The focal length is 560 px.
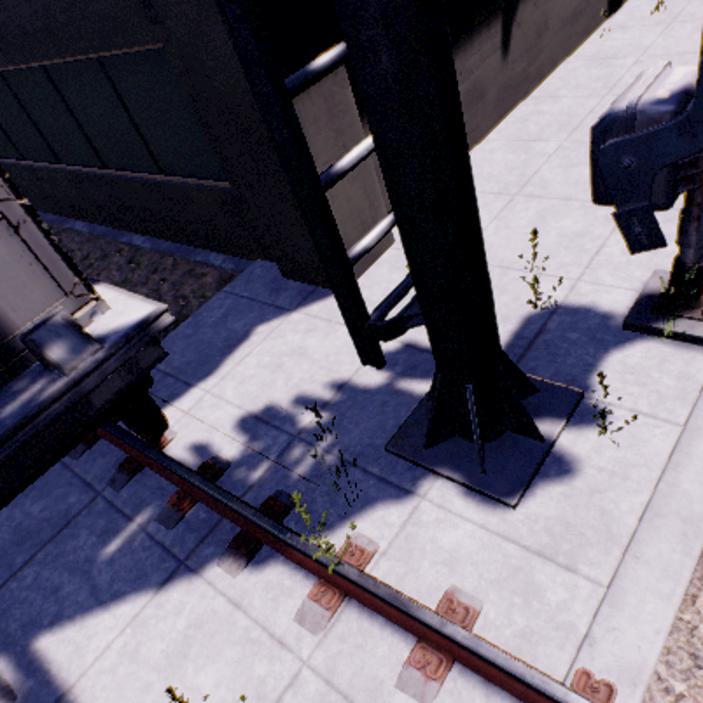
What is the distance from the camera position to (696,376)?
3811 mm

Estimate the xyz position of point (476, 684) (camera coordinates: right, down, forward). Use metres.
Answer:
(0.66, 1.75, 2.84)

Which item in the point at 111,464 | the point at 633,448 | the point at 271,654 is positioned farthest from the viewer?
the point at 111,464

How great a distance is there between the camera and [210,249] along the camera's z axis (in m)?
7.64

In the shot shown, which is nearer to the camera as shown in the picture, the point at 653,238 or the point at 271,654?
the point at 271,654

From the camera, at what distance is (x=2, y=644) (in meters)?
3.94

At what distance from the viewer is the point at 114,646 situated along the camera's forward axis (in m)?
3.66

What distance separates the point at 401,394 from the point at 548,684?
238 cm

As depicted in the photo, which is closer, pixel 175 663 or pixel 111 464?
pixel 175 663

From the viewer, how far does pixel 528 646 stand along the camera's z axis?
290cm

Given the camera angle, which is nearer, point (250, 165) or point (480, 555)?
point (480, 555)

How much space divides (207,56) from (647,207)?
11.9ft

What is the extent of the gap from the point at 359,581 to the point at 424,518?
2.10ft

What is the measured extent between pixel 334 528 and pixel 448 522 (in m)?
0.79

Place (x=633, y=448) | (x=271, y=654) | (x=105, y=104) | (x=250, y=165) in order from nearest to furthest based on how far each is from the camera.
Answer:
(x=271, y=654)
(x=633, y=448)
(x=250, y=165)
(x=105, y=104)

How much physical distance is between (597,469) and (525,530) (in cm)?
63

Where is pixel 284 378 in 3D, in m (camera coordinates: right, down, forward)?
(-0.61, 0.26, 5.15)

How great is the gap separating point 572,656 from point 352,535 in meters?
1.49

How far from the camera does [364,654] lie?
313 cm

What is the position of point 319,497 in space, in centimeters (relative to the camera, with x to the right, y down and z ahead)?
(-23, 107, 404)

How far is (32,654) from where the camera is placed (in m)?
3.81

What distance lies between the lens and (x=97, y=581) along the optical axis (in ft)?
13.4

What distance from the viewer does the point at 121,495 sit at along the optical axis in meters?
4.68
